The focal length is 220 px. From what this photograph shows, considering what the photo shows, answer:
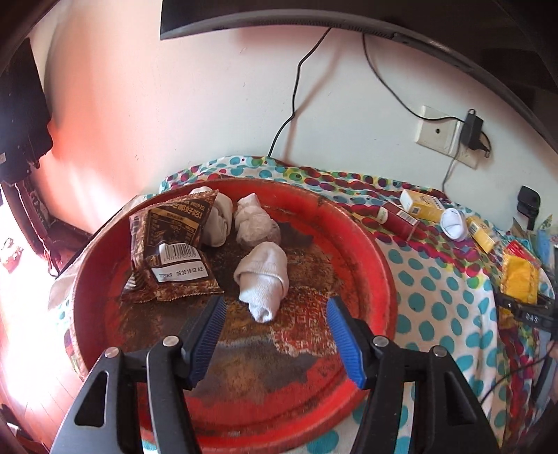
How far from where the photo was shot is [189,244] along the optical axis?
186mm

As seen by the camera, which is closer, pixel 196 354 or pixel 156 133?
pixel 196 354

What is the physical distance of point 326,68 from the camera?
29.9 cm

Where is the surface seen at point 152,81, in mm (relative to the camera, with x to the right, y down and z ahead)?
(-317, -410, 367)

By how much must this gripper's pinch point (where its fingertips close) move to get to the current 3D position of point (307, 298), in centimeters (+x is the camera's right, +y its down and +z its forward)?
(3.1, 2.2, 7.5)

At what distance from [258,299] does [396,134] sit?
1.327ft

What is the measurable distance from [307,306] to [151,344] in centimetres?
15.2

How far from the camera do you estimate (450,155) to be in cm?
31.5

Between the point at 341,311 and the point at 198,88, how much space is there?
513 mm

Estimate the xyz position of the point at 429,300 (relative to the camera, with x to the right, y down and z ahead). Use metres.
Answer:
(0.184, 0.071, 0.200)

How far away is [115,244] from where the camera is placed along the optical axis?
21.6 cm

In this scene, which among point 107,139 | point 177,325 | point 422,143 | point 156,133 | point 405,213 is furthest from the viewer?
point 107,139

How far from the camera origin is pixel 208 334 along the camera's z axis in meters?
0.08

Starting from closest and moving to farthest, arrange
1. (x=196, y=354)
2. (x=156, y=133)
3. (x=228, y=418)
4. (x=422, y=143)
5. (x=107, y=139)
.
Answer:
(x=196, y=354) → (x=228, y=418) → (x=422, y=143) → (x=156, y=133) → (x=107, y=139)

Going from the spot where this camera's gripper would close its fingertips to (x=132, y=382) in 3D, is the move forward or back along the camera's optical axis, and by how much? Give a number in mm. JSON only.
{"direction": "back", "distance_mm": 75}

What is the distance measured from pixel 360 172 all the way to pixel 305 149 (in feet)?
0.42

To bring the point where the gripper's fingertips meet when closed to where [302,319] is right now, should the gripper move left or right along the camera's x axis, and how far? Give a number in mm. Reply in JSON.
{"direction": "right", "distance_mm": 25}

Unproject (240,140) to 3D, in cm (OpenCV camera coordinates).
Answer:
(-8.0, -22.6, 44.2)

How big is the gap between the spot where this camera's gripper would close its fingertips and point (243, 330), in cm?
7.0

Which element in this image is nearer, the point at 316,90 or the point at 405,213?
the point at 405,213

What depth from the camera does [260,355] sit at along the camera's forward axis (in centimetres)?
16.0

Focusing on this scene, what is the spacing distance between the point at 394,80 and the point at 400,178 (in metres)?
0.22

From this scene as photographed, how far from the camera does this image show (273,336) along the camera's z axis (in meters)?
0.17

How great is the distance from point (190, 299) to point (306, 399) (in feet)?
0.46

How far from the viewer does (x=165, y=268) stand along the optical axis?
6.17 inches

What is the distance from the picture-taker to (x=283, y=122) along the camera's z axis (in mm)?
394

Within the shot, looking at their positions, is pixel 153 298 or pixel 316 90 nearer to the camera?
pixel 153 298
